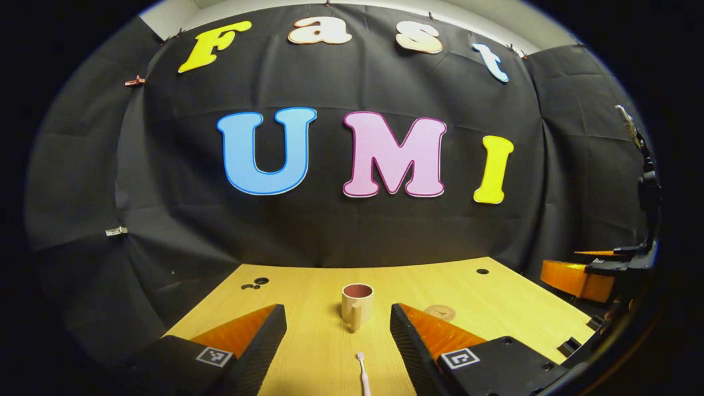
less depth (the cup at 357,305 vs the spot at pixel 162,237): the cup at 357,305
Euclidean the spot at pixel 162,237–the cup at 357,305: 74.8 cm
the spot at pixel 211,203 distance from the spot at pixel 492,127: 112.3 cm
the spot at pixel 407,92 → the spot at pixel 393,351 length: 83.9 cm
